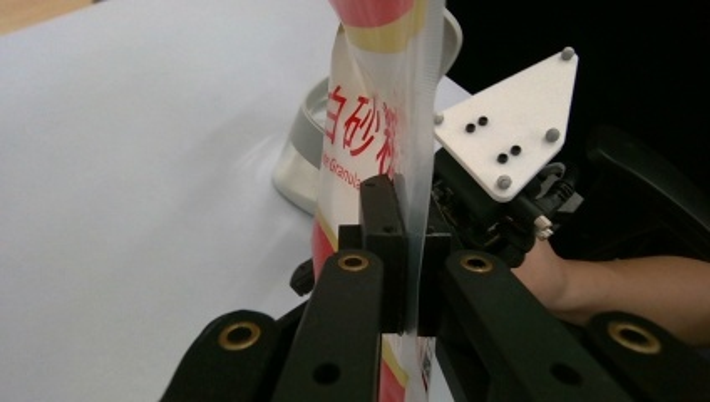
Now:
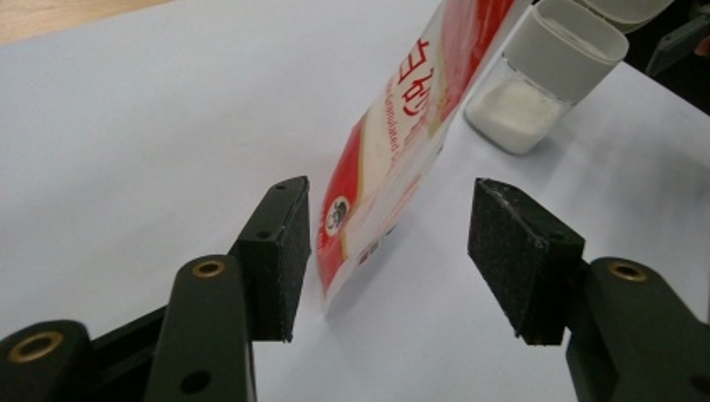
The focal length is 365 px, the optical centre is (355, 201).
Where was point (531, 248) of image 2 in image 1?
on the gripper
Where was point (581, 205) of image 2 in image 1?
hidden
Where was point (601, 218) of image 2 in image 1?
hidden
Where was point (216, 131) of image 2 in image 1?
out of view
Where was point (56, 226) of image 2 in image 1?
out of view
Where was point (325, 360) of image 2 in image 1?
out of view
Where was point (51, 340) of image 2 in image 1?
on the gripper
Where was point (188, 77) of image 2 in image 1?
out of view
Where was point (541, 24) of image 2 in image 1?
[307, 115]
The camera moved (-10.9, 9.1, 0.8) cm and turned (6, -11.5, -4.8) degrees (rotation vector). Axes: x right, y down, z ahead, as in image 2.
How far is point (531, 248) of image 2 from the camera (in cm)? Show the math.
Match in image 1: it moves with the camera, so can't triangulate
Depth by eye ~ 7.5 cm
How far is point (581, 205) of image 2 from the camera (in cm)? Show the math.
Match in image 1: hidden, so can't triangulate
Depth by eye ~ 31.9 cm
